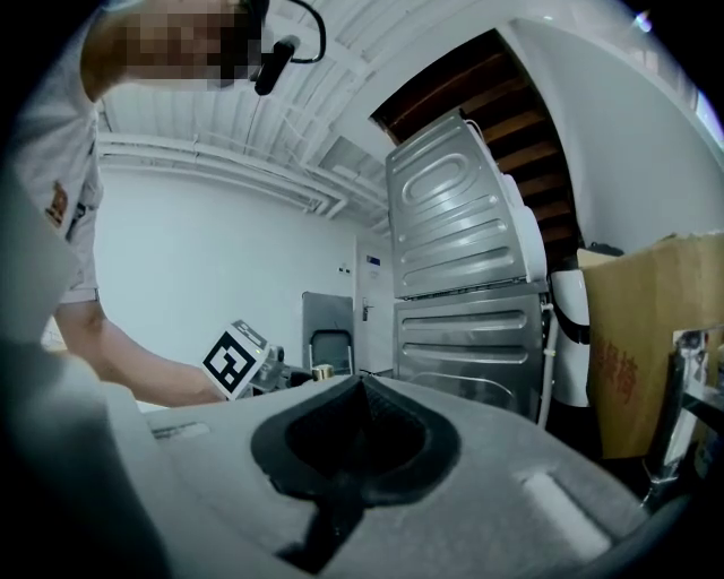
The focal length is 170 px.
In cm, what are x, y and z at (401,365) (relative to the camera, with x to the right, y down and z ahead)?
(14.7, 30.1, 63.0)

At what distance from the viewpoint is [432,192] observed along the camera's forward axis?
1.962 feet

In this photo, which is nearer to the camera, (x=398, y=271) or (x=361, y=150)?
(x=398, y=271)

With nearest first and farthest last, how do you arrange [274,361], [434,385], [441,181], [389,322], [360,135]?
[274,361]
[434,385]
[441,181]
[360,135]
[389,322]

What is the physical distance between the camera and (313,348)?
1.72 m

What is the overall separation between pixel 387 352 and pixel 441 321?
221.6 centimetres

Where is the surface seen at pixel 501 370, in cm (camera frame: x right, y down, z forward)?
(37.5, 22.0, 36.3)

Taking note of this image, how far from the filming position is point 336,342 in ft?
6.22

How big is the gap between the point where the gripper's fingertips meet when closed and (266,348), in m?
0.15

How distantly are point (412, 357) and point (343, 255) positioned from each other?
1.96 metres

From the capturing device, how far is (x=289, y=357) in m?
1.69

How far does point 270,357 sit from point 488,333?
52.0 centimetres

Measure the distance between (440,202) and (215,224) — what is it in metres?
2.06

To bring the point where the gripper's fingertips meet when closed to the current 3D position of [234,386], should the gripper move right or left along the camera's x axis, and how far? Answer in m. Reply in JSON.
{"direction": "left", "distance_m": 0.131}

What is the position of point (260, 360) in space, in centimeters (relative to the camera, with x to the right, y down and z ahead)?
(-11.0, 7.6, 16.0)

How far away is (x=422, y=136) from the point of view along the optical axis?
63.9cm

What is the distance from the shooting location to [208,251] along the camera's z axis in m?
1.35

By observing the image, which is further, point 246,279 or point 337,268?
point 337,268

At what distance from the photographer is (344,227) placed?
2445 mm

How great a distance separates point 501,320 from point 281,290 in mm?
1877

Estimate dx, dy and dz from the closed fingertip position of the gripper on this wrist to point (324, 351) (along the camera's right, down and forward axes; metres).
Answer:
(-0.425, 0.625, 1.680)

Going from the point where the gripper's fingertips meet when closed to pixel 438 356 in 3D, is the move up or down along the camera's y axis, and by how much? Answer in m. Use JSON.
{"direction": "down", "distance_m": 0.171}

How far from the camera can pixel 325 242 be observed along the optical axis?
2.20 m

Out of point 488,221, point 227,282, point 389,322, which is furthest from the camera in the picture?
point 389,322

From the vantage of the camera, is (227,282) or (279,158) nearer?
(227,282)

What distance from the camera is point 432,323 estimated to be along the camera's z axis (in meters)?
0.55

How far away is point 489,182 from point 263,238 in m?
2.02
